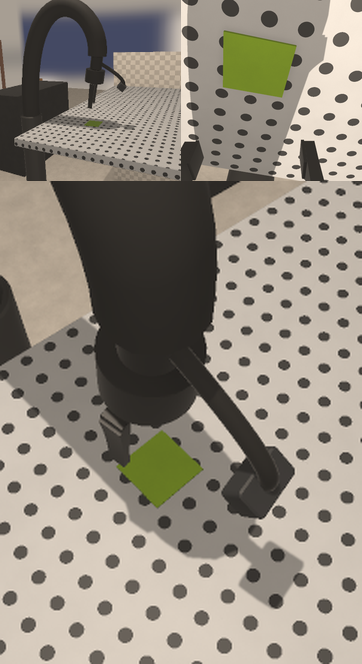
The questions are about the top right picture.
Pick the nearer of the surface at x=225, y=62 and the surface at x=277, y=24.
The surface at x=277, y=24.
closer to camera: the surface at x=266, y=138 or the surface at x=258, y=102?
The surface at x=258, y=102.
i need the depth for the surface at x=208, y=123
About 24.0 centimetres.
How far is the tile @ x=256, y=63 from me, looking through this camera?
About 17.5 centimetres.
